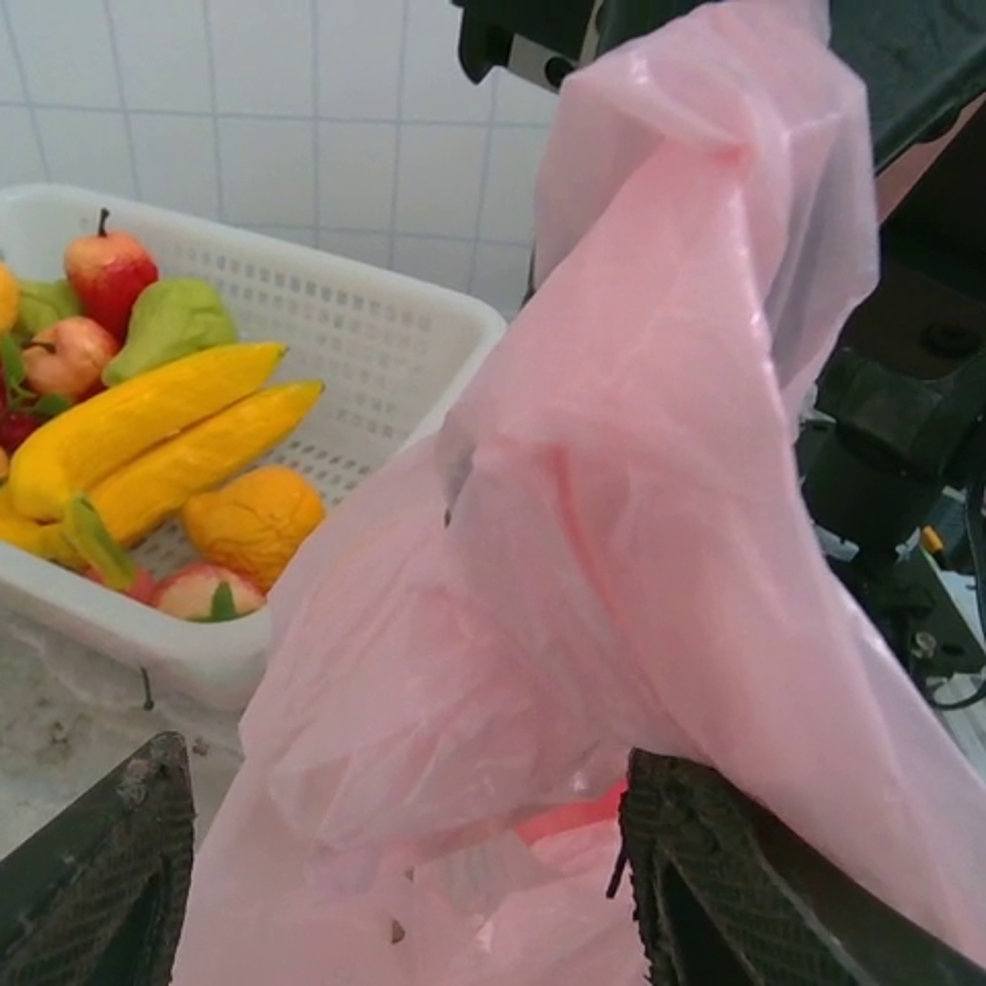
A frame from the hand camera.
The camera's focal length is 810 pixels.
Operator: What forward distance along the tool axis separates the fingertips from the white basket @ (239, 658)?
Robot: 0.140m
Operator: Side offset from my fingertips to the white basket @ (239, 658)?
Robot: left by 0.055m
Operator: How far to go forward till I'm level with the fake fruits @ (136, 442)?
Robot: 0.305m
